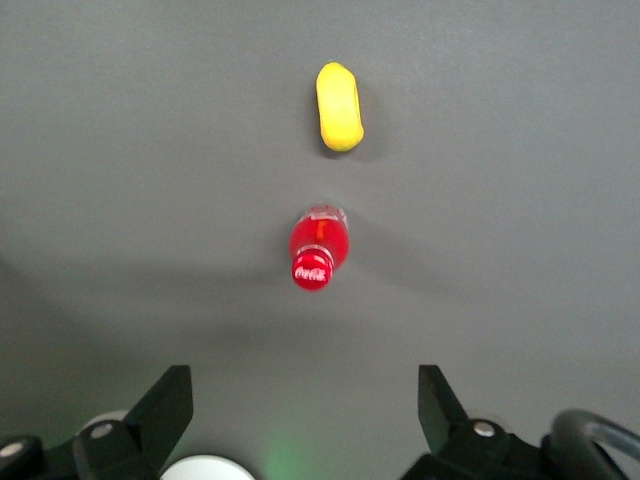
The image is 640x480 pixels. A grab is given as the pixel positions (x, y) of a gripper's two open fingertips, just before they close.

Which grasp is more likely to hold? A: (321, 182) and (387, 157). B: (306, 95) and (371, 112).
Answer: B

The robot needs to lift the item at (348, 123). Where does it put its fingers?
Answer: [[309, 113], [367, 105]]

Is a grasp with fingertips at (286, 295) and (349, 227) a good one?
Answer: Yes

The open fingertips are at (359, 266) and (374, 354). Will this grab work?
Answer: No

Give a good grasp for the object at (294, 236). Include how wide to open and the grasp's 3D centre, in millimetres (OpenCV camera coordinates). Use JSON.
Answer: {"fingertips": [[315, 209], [321, 306]], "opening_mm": 74, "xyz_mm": [-5, 14, 284]}

